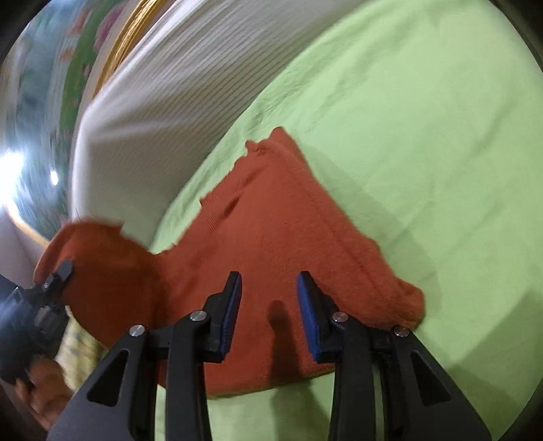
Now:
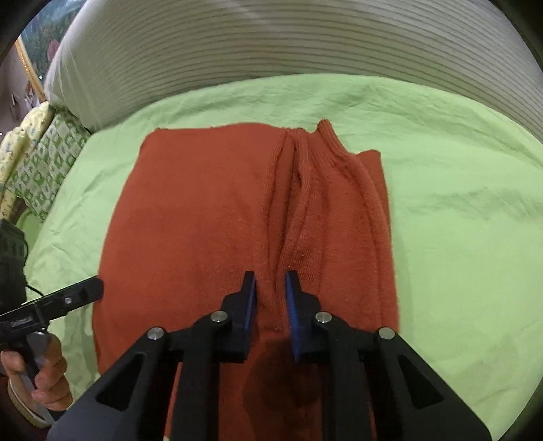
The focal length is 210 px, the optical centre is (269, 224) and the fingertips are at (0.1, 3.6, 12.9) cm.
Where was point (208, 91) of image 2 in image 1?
[191, 182]
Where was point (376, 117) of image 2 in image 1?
[275, 113]
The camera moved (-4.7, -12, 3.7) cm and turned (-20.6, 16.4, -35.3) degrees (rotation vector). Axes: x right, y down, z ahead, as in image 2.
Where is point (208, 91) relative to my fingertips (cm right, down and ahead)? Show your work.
In image 1: (191, 182)
Lens distortion: too large to triangulate
Estimated depth ≈ 24.5 cm
Right of the camera ≈ -8.6 cm
Down from the camera ≈ -18.9 cm
From the fingertips = (right, down, depth) - fingertips = (-8.6, -18.9, 24.5) - (0.1, 3.6, 12.9) = (-8.7, -22.5, 11.6) cm
Between the fingers? no
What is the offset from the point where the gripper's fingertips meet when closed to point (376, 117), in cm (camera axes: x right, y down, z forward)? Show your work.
In image 1: (275, 113)
Lens distortion: large, but it mostly cancels out here
Without the rotation = (275, 113) rotated by (20.6, -16.4, 35.3) degrees = (320, 11)
Disparity in y = 11 - 117 = -106 px
Pixels from centre = 11 - 224 = -213 px
Depth = (focal length · move down - pixels from centre · move ahead) / disparity = (210 · (-12) - (-213) · 3.7) / (-106) = (-2520 - (-788.1)) / (-106) = -1731.9 / (-106) = 16.3 cm
Right of the camera ≈ 10.3 cm
Down from the camera ≈ -10.3 cm
From the fingertips = (right, down, depth) - fingertips = (10.3, -10.3, 16.3) - (0.1, 3.6, 12.9) = (10.2, -13.9, 3.4) cm
Between the fingers? no
